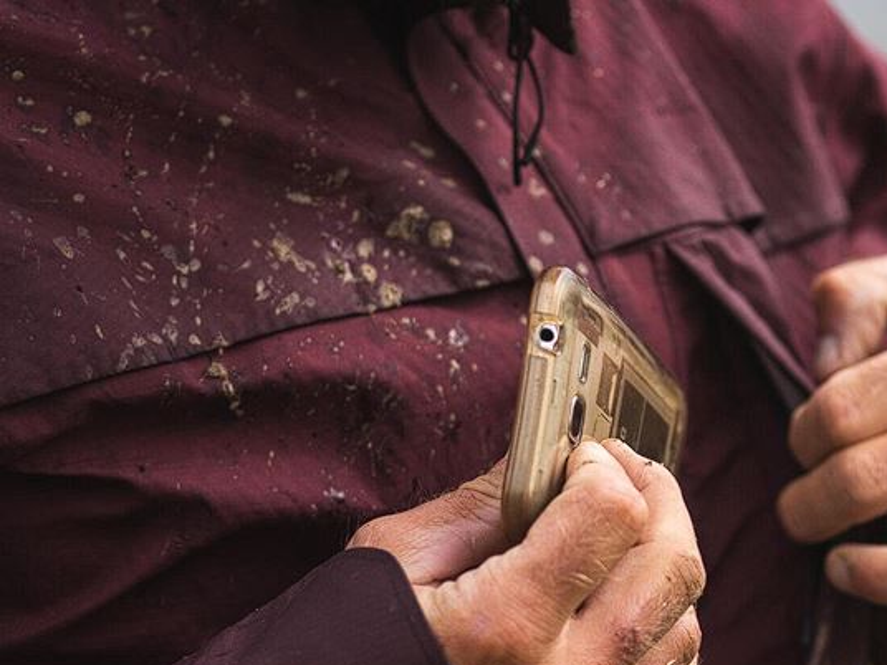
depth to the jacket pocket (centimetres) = 90
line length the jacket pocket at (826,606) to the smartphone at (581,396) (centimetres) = 23
